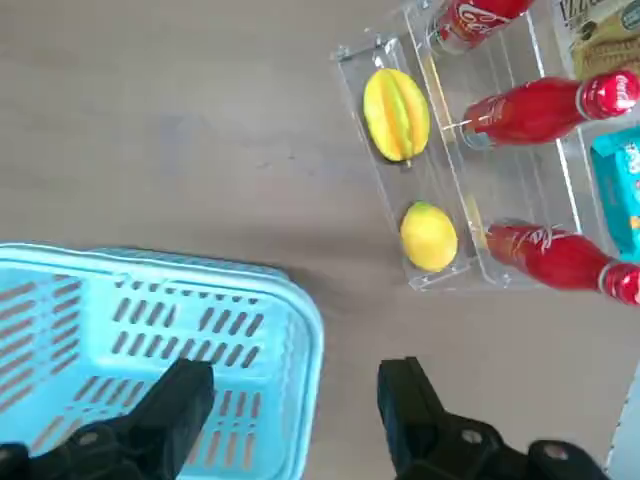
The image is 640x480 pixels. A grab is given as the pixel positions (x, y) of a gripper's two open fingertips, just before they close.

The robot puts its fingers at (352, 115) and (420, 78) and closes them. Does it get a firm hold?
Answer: Yes

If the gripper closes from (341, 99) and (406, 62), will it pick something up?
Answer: No

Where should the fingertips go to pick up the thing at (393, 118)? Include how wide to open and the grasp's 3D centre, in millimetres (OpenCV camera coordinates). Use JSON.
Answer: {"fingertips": [[358, 130], [430, 101]], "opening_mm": 90, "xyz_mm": [83, -149, 448]}

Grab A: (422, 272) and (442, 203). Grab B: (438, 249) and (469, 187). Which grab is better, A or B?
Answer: A

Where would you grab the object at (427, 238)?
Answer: [[407, 267], [441, 203]]

